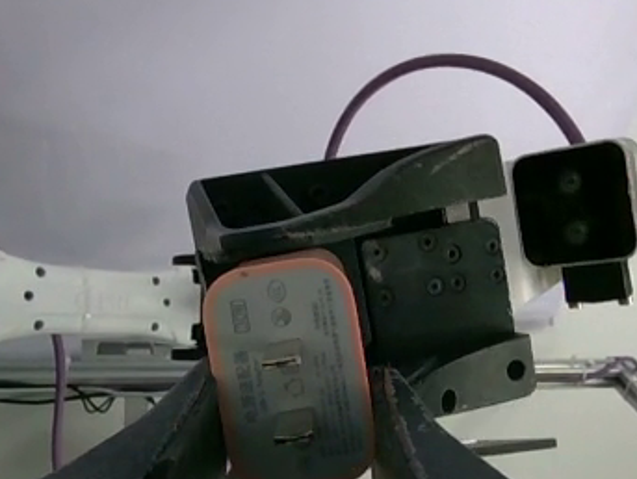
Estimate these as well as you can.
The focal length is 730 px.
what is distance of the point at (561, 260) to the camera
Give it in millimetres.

262mm

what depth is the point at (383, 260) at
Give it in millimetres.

234mm

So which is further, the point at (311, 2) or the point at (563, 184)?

the point at (311, 2)

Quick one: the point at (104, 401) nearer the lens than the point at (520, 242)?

no

